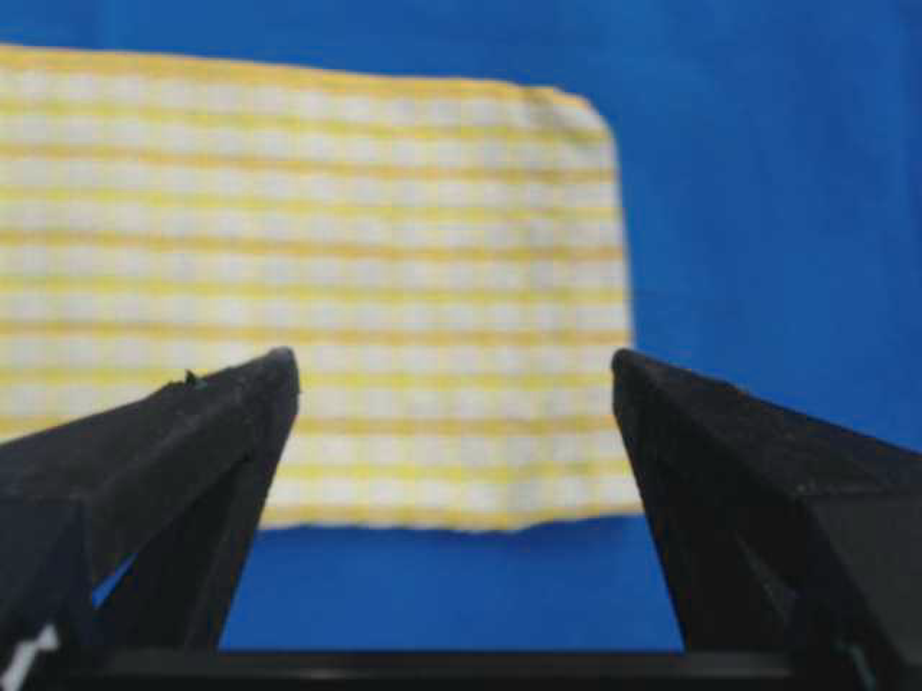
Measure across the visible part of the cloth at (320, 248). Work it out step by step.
Actual span ~ 13.5 cm
Endpoints: (314, 521), (324, 72)
Span in pixels = sqrt((324 - 314)**2 + (521 - 72)**2) = 449 px
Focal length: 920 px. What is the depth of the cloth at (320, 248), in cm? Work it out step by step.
Depth = focal length * actual span / span in pixels = 920 * 13.5 / 449 = 27.7 cm
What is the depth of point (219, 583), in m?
0.13
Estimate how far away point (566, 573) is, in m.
0.26
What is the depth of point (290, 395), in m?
0.16
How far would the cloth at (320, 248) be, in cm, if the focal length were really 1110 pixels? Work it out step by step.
Depth = focal length * actual span / span in pixels = 1110 * 13.5 / 449 = 33.4 cm
